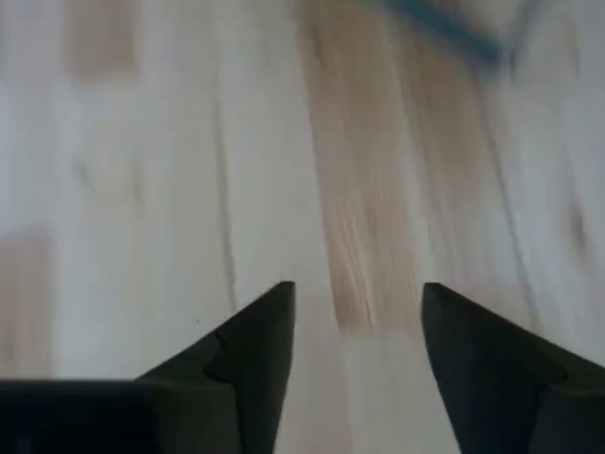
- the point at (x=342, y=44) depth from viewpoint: 8 in.
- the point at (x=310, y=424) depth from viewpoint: 7 in.
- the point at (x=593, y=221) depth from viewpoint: 6 in.
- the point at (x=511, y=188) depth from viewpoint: 7 in.
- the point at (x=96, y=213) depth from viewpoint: 8 in.
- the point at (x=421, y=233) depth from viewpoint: 7 in.
